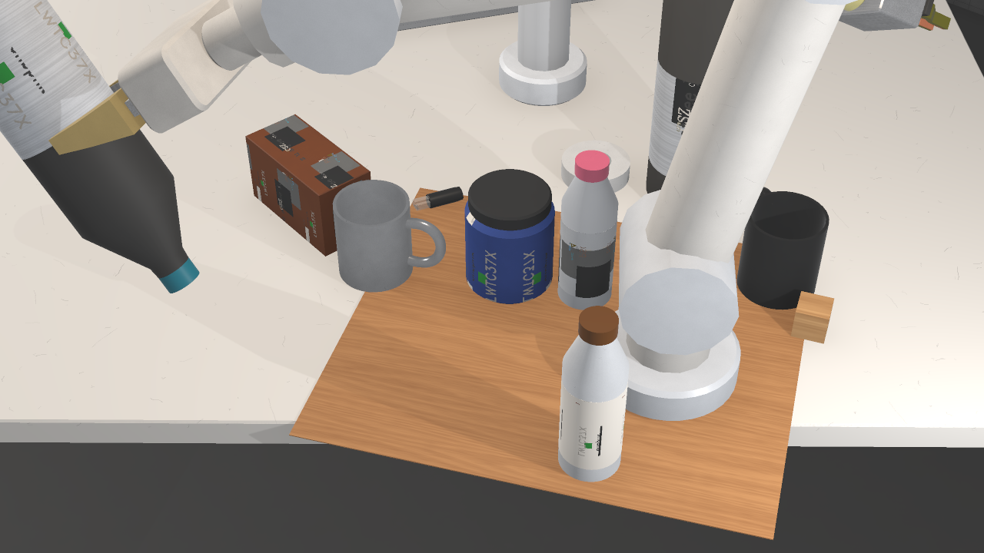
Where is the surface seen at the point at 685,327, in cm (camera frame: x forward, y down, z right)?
(107.7, 4.1, 15.5)

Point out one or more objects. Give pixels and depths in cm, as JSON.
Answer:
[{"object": "box", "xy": [301, 177], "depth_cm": 127.4}]

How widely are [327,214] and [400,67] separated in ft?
1.13

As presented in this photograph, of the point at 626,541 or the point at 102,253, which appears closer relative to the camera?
the point at 102,253

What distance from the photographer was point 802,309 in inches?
47.25

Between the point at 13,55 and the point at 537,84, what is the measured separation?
0.63 meters

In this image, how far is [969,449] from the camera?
2.32 meters

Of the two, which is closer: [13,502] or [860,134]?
[860,134]

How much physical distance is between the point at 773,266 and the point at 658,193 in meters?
0.16

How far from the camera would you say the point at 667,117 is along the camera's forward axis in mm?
1293

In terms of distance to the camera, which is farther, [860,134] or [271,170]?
[860,134]

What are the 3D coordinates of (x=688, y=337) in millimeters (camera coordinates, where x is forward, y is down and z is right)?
(1084, 49, 159)

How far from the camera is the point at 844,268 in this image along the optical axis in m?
1.29

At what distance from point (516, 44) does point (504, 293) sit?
408 mm

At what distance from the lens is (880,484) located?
226.6 cm

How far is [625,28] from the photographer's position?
5.331 feet

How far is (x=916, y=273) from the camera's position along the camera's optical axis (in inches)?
50.56

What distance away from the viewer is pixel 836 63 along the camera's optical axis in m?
1.57
